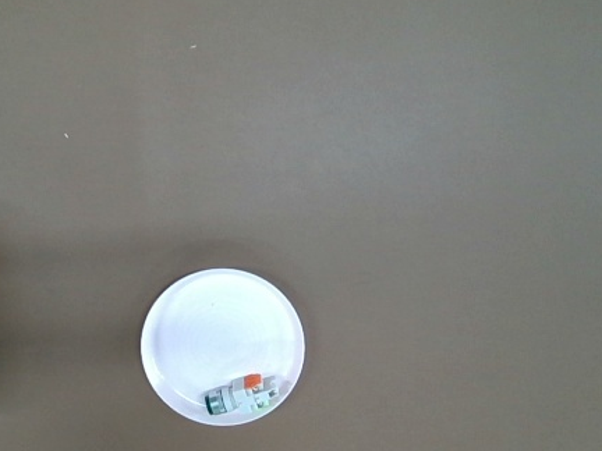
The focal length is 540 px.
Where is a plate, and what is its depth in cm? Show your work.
Location: (222, 326)
Endpoints: (141, 347), (304, 347)
Span in the image = 304 - 141 = 163 px
Physical span ≈ 18.4 cm
Distance = focal length × physical span / span in the image = 540 × 18.4 / 163 = 61.0 cm
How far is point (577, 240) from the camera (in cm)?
59.5
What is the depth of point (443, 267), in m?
0.60
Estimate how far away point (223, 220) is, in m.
0.60
